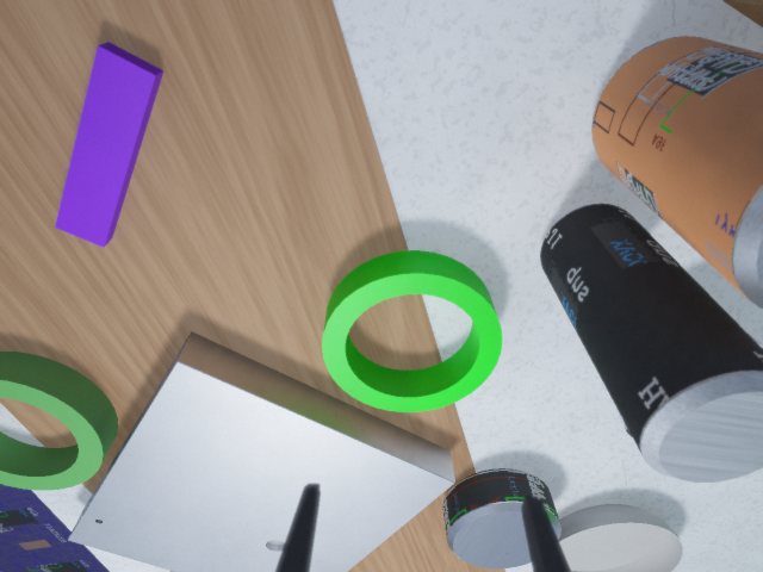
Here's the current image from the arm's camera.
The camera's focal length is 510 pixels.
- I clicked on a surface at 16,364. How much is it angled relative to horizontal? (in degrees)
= 90
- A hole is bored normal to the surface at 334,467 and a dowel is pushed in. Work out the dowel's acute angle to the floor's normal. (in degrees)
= 0
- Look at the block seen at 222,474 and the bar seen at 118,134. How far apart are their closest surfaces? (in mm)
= 70
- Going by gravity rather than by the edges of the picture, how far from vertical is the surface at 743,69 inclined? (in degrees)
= 0
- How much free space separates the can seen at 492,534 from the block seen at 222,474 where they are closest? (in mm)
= 24
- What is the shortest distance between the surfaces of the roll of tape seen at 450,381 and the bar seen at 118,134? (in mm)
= 119
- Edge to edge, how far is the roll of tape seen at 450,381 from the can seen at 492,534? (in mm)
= 99
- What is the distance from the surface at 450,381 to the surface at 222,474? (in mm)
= 167
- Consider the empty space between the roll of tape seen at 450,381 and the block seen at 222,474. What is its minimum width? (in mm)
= 28
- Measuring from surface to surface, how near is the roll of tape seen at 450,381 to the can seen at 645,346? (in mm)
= 32
